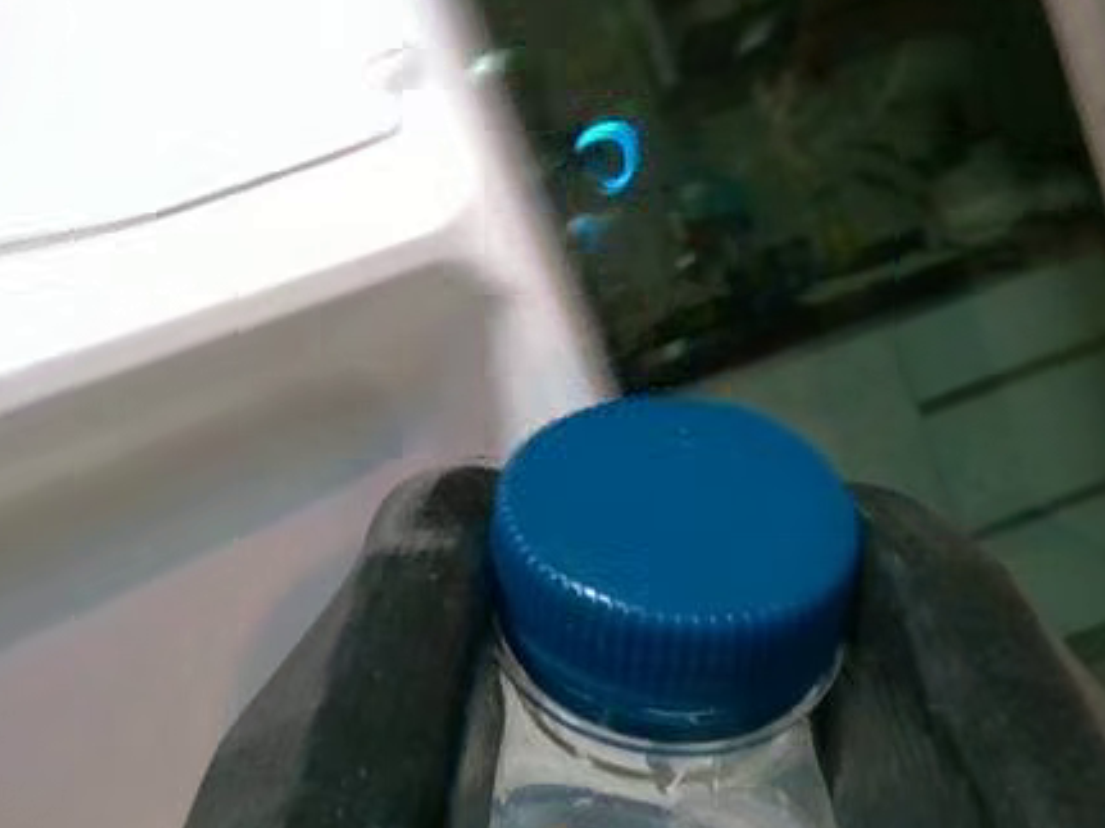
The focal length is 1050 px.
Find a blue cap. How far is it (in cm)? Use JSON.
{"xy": [678, 539], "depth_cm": 7.5}
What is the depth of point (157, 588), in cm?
22.6
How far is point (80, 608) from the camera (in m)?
0.216
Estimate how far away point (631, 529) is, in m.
0.075
